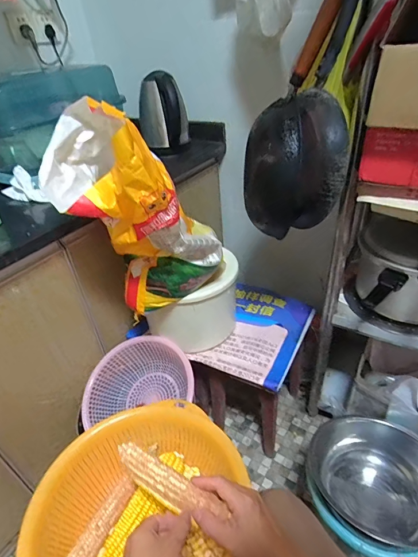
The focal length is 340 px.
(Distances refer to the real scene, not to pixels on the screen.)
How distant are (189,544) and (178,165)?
3.432 ft

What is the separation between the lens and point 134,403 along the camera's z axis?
3.290ft

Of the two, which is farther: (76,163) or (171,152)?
(171,152)

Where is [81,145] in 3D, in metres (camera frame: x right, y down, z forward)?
(-0.262, -0.274, 0.719)

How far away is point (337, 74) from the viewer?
2.071ft

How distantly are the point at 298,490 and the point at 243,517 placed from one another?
78.3cm

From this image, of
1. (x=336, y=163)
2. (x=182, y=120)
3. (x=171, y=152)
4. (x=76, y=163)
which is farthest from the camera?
(x=171, y=152)

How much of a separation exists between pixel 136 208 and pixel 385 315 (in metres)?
0.69

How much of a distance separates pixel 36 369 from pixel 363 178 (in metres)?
0.89

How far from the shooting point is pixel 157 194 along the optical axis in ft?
1.95

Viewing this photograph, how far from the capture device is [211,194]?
50.99 inches

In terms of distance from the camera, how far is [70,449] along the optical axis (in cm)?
54.3

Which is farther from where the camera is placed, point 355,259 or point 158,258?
point 355,259

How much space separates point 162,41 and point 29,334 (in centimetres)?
105.5

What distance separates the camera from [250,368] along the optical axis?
91.9 centimetres

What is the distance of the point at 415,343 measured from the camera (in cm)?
84.4

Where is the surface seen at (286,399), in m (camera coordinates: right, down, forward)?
(0.294, 0.457, 1.272)

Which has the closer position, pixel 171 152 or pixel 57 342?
pixel 57 342

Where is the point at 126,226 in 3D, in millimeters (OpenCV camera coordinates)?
(-162, -101, 678)

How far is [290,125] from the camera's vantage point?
0.64 m

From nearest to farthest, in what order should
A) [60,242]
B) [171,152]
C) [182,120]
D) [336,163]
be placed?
[336,163] < [60,242] < [182,120] < [171,152]

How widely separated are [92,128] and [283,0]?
1.752 feet

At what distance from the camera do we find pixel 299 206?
0.68 meters
